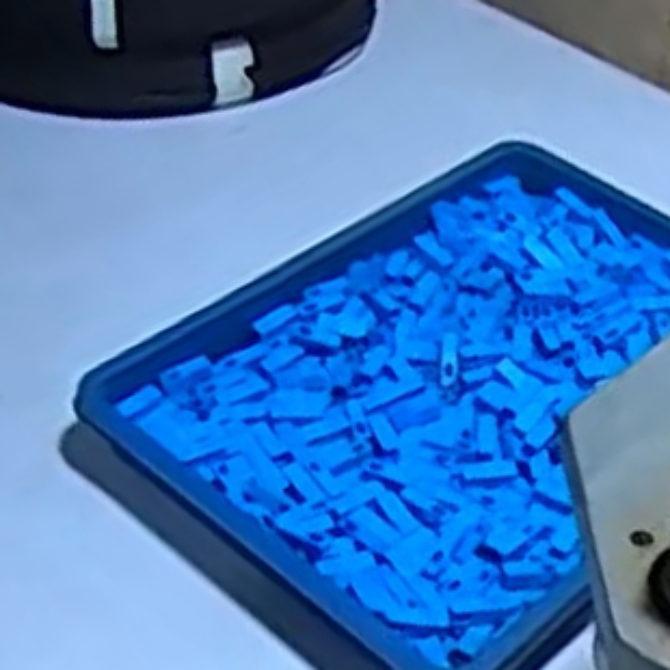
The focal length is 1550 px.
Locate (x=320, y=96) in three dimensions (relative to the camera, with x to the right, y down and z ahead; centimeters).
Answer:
(-0.9, -14.9, 96.5)

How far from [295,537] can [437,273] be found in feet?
0.61

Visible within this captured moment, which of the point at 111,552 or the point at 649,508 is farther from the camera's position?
the point at 111,552

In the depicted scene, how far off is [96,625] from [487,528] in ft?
0.55

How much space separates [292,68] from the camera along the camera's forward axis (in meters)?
0.94

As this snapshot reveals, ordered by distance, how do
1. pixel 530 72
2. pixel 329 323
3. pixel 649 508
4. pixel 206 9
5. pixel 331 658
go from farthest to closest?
pixel 530 72, pixel 206 9, pixel 329 323, pixel 331 658, pixel 649 508

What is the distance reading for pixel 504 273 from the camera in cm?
78.5

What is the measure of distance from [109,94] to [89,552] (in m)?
0.34

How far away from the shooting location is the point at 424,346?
0.76 metres

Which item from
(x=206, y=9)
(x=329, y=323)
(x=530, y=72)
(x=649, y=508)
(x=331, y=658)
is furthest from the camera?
(x=530, y=72)

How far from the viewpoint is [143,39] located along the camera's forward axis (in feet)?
2.91

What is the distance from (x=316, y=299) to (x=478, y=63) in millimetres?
316

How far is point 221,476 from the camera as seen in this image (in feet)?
2.25

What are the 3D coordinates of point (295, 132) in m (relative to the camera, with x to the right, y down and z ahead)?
(-0.025, -0.125, 0.955)

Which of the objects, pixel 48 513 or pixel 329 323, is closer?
pixel 48 513

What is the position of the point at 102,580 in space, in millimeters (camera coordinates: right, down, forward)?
(-97, 102, 661)

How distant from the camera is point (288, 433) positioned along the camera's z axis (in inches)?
28.08

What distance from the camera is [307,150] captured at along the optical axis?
37.35 inches

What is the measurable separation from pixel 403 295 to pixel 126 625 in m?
0.23

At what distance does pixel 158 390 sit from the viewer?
28.12 inches

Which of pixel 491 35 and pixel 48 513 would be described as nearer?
pixel 48 513

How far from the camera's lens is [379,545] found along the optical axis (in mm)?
658

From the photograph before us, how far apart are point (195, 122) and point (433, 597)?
40.1cm
